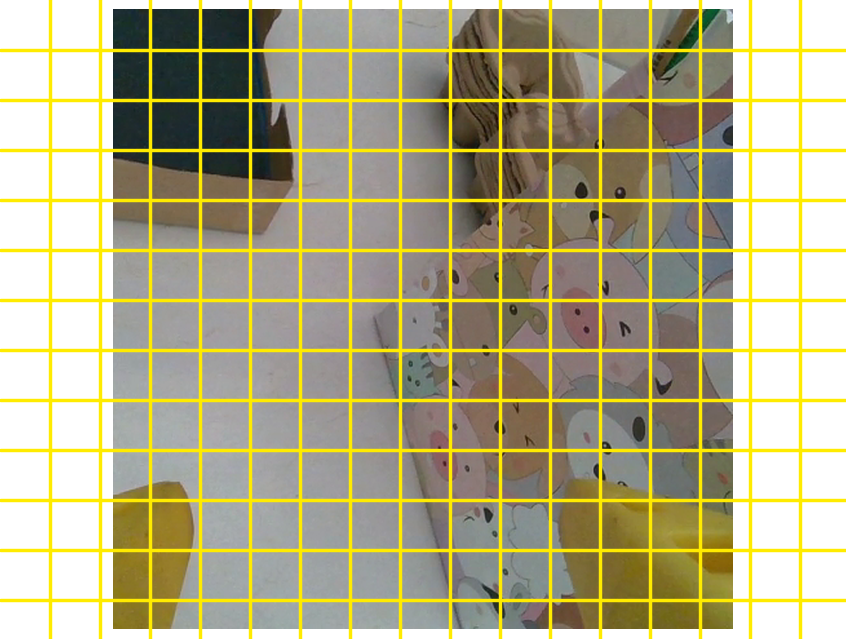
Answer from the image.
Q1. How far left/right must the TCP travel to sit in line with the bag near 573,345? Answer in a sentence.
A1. Centering the tool tip on the bag near 573,345 calls for a sideways translation of 0.084 m to the right.

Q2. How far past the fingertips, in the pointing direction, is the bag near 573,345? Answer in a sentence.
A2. Along the gripper's pointing direction, the bag near 573,345 lies ahead of the fingertips by 0.118 m.

